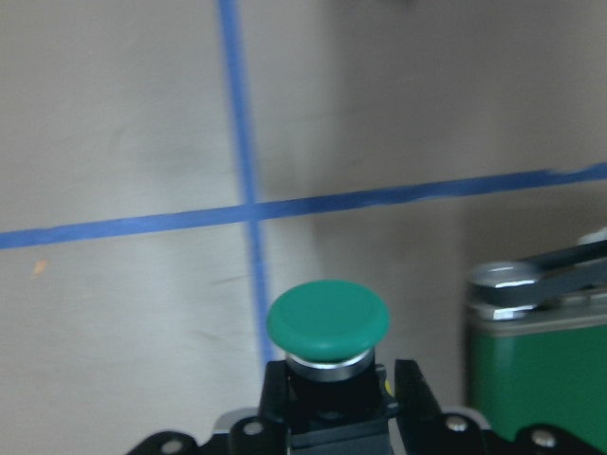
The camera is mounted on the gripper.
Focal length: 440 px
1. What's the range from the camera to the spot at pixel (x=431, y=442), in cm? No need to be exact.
11cm
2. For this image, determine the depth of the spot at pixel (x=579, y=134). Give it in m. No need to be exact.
0.26m
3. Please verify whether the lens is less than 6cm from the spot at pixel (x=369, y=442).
No
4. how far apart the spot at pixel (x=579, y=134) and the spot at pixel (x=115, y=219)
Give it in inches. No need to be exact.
11in
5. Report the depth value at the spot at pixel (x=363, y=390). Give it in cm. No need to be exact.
14cm
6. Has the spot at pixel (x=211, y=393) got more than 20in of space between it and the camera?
No
